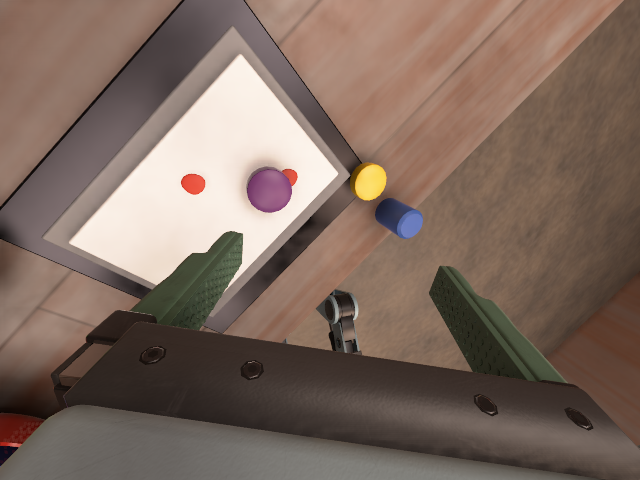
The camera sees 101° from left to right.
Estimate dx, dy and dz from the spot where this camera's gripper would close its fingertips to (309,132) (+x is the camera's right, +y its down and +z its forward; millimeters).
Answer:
(-21, -114, 95)

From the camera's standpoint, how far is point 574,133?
5.379 ft

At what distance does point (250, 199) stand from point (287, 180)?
3.6 centimetres

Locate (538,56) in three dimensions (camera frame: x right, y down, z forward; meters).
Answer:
(0.268, -0.225, 0.323)

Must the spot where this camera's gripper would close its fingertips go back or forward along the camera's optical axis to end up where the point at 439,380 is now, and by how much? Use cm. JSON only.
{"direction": "back", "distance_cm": 9.1}

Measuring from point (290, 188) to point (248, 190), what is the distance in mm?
37

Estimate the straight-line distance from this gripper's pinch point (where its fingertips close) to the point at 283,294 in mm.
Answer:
199

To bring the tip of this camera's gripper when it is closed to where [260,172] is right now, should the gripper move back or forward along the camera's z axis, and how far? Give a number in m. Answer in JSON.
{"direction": "forward", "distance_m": 0.072}

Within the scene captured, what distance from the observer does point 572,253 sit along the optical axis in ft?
7.720

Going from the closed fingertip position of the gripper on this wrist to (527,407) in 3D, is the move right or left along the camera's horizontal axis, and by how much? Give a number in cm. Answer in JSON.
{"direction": "right", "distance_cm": 3.4}

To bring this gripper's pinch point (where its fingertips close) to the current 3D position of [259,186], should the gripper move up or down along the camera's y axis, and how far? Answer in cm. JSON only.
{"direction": "up", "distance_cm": 6.0}

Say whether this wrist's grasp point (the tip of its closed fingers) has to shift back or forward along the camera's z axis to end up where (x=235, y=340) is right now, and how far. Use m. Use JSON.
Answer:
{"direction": "back", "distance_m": 0.090}

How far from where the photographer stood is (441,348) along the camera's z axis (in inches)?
86.67

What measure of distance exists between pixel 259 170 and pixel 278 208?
1.46 inches

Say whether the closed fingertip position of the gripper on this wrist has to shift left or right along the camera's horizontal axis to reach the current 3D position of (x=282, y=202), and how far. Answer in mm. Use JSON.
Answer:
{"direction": "left", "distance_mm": 45}

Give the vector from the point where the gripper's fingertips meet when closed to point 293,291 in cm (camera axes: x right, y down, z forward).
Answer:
(-4.5, 5.2, 18.6)

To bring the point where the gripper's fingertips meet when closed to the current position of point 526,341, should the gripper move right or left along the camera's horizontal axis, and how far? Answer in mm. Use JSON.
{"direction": "right", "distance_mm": 66}

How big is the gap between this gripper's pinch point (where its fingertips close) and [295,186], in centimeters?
13.0

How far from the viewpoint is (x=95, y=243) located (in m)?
0.215

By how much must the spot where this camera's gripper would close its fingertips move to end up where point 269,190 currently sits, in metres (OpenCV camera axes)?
(-0.055, -0.057, 0.078)
